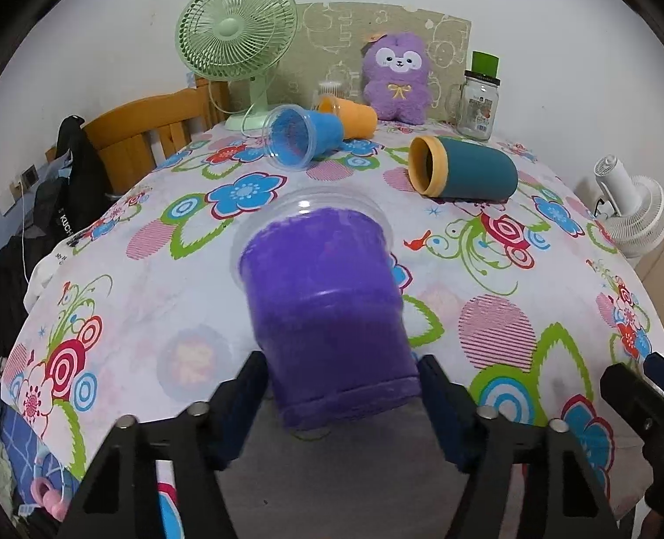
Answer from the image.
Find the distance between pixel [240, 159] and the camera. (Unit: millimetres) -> ~329 mm.
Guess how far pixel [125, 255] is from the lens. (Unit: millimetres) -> ~198 mm.
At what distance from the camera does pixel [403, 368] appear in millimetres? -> ~89 mm.
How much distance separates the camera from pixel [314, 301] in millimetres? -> ~86 mm.
